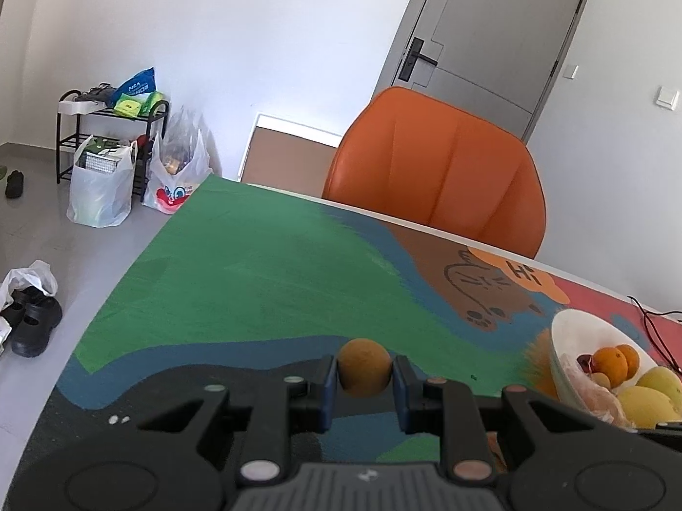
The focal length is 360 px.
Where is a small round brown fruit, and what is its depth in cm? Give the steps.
Location: (364, 361)
Endpoints: (364, 339), (364, 397)
Span in the image = 397 - 339 = 58 px
Real span ≈ 2.3 cm
Depth = focal length × real span / span in the image = 360 × 2.3 / 58 = 14.3 cm
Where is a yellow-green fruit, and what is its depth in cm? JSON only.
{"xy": [646, 407], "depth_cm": 20.1}
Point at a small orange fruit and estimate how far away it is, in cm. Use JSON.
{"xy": [608, 361], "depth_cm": 28.3}
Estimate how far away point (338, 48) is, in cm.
145.9
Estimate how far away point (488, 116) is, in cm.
170.6
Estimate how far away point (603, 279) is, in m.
1.126
